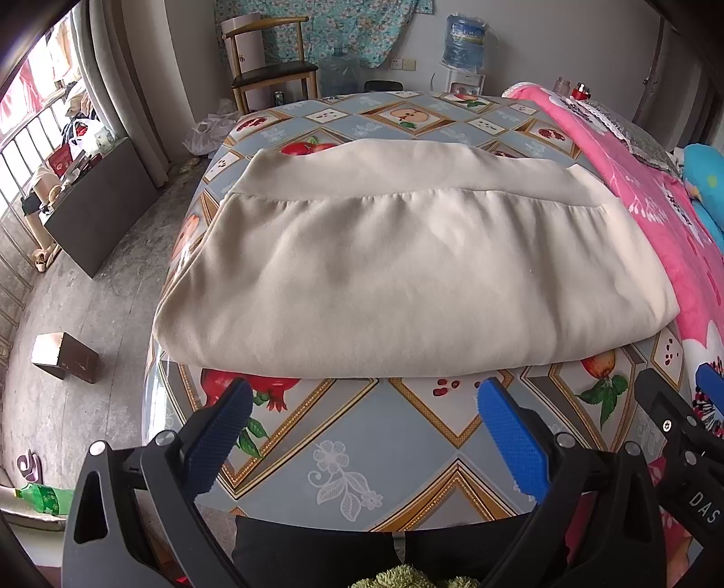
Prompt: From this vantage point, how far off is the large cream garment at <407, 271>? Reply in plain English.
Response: Around 7.6 in.

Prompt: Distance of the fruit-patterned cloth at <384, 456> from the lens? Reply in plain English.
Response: Close to 6.1 in.

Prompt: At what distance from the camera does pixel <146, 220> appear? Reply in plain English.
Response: The camera is 38.6 in from pixel <146, 220>.

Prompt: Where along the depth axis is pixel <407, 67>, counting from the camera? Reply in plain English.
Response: Approximately 52.8 in.

